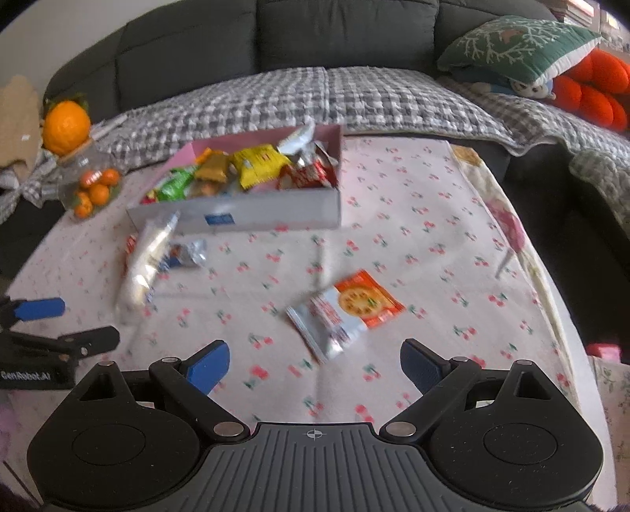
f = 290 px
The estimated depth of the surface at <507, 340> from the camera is 18.2 centimetres.
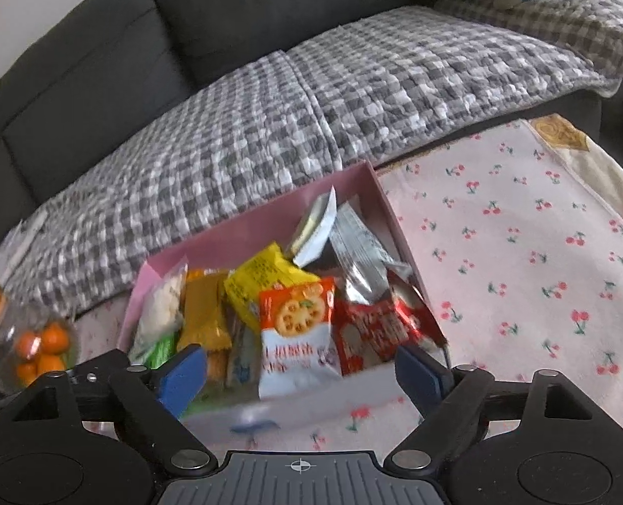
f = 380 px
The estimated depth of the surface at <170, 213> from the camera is 39.5 centimetres.
